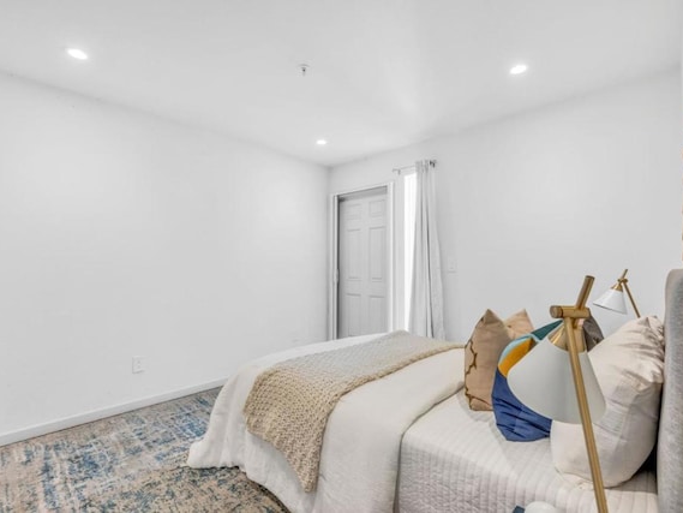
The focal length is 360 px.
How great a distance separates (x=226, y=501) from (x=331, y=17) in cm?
249

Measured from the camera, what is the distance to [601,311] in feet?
8.72

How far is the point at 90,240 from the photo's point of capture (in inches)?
107

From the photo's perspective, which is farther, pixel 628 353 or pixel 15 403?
pixel 15 403

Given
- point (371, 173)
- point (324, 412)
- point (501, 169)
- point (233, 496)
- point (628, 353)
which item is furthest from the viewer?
point (371, 173)

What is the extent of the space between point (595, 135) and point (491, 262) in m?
1.21

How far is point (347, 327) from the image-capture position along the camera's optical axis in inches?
178

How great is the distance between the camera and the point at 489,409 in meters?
1.45

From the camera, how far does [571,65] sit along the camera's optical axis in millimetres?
2360

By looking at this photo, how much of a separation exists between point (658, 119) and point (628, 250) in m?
0.88

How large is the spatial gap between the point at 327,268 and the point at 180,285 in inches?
72.6

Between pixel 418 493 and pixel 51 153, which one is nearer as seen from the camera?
pixel 418 493

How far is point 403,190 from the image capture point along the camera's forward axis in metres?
3.93

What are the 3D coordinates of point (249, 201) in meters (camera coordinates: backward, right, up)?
(-3.74, -0.96, 0.57)

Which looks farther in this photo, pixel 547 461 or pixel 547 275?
pixel 547 275

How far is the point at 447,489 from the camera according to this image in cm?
118

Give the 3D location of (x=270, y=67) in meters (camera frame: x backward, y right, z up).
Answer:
(-2.35, -0.46, 1.23)

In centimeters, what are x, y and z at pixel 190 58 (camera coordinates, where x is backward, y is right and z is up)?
(-224, -95, 124)

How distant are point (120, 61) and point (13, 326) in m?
1.88

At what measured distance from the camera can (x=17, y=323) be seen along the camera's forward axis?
94.4 inches

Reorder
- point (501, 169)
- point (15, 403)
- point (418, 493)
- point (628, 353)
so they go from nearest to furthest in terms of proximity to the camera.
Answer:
point (628, 353), point (418, 493), point (15, 403), point (501, 169)

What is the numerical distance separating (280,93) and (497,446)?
2.55 metres

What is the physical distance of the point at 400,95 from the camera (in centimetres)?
274
